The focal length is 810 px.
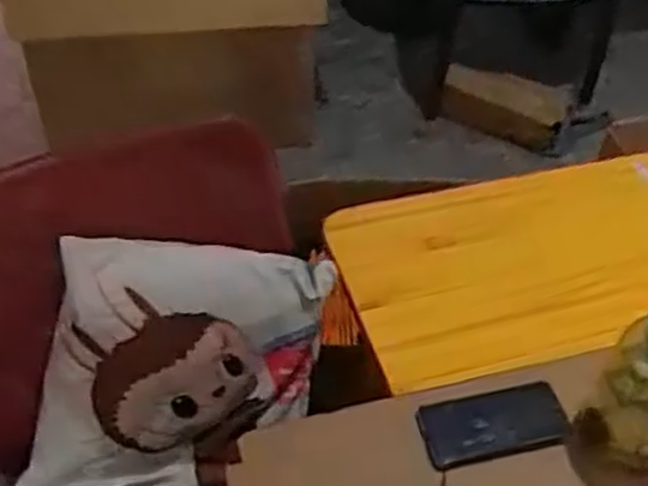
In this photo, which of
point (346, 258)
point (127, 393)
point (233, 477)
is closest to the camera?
point (233, 477)

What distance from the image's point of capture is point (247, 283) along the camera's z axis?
104.3cm

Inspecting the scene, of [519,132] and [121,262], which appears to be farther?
[519,132]

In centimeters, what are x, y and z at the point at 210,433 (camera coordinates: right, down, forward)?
(-15.2, 25.6, 109.7)

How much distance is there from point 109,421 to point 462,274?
1.647 ft

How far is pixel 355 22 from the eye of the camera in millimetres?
2458

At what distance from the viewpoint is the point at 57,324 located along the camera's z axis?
3.184ft

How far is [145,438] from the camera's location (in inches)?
41.65

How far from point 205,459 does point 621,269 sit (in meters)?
0.631

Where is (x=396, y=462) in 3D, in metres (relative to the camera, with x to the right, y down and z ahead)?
(0.079, 0.239, 0.877)

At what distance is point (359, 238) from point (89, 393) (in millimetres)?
413

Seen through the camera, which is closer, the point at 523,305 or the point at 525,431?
the point at 525,431

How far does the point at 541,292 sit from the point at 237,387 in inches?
16.76

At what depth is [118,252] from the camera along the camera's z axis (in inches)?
37.87

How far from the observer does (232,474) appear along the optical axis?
885 mm

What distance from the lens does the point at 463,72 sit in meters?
2.373

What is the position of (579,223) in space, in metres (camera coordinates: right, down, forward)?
(0.368, -0.028, 1.145)

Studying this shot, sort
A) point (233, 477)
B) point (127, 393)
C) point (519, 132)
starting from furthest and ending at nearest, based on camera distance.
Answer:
point (519, 132) > point (127, 393) > point (233, 477)

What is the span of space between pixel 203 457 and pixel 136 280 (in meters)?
0.288

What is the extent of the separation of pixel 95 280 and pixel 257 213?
712 millimetres

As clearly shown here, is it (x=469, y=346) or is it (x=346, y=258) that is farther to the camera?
(x=346, y=258)

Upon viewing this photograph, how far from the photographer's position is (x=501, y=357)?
3.291ft

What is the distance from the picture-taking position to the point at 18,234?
0.932 metres
